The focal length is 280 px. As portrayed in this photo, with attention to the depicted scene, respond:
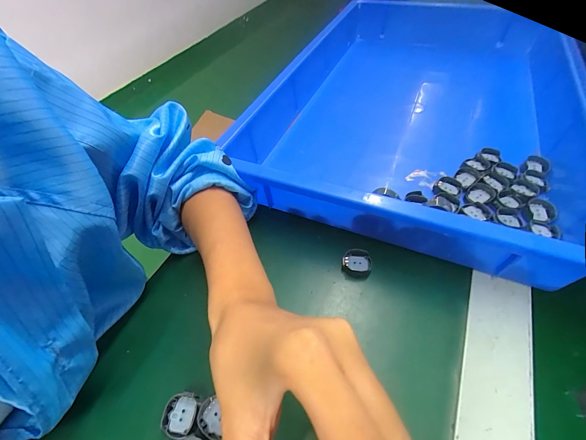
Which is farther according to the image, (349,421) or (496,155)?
(496,155)

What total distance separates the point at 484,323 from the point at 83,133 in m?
0.347

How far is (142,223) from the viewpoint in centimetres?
26.4

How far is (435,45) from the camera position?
20.74 inches

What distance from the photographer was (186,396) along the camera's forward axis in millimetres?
215

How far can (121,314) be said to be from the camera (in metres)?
0.267

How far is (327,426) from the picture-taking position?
87 millimetres

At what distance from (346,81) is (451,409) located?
484mm

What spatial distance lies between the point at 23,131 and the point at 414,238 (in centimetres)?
30.1

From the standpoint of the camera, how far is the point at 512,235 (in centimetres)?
20.7

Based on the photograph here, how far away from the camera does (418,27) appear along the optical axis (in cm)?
51.9

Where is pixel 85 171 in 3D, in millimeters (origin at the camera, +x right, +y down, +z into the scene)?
(-136, -32, 182)

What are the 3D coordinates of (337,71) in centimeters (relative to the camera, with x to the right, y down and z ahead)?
(8.1, -26.8, 50.4)

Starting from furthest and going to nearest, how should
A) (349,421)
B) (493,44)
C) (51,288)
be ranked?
(493,44) > (51,288) > (349,421)

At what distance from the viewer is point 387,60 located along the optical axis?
522mm

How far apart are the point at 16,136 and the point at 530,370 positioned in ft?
1.259

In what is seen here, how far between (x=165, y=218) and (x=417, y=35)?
0.566m

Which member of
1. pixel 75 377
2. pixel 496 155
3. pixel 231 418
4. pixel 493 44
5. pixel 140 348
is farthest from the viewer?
pixel 493 44

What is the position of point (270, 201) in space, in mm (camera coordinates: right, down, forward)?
(-26, -21, 320)

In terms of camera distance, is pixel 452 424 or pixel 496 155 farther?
pixel 496 155

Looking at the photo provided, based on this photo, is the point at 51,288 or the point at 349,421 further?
the point at 51,288

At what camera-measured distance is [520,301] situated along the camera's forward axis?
0.251 meters

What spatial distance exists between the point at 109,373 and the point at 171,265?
0.106m
